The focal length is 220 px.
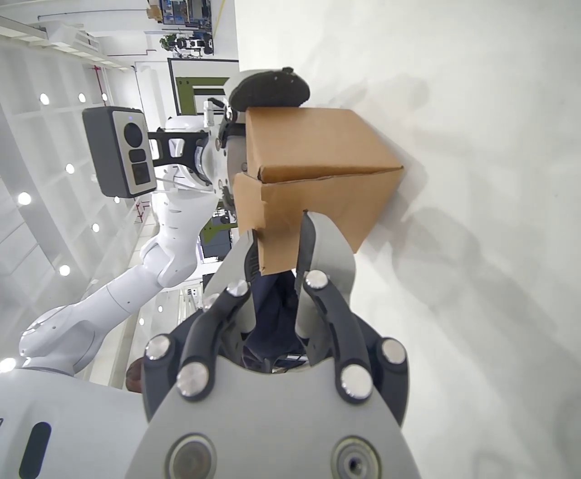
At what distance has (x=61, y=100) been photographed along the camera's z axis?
4288mm

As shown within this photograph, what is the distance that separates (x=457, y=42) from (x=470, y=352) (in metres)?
0.152

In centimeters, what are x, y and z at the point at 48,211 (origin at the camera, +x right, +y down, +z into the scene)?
(-442.7, -33.5, 380.6)

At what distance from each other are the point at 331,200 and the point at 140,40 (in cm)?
736.4

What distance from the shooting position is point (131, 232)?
20.008 ft

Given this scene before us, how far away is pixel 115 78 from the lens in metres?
5.459

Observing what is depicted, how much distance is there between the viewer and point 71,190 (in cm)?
442.9

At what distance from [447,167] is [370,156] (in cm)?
4.0

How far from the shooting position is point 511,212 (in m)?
0.079

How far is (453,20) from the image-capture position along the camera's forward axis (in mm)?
83

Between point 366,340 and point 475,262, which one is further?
point 475,262

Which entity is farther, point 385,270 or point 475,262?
point 385,270

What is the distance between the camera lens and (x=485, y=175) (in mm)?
87

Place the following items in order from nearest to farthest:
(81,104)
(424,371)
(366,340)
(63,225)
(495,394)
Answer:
1. (366,340)
2. (495,394)
3. (424,371)
4. (63,225)
5. (81,104)

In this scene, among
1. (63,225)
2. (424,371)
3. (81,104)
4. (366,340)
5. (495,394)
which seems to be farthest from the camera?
(81,104)

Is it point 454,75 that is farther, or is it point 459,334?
point 459,334

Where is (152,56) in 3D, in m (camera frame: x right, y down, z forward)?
(-3.266, -4.350, 5.137)

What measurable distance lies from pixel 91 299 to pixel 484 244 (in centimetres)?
62.8

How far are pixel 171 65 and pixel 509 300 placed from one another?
183.3cm

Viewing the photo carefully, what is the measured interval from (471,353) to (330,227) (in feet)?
0.341

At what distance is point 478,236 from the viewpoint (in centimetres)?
9.4

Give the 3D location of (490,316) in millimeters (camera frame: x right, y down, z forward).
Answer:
(99, 42, 93)

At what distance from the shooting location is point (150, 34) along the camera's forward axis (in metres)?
4.667
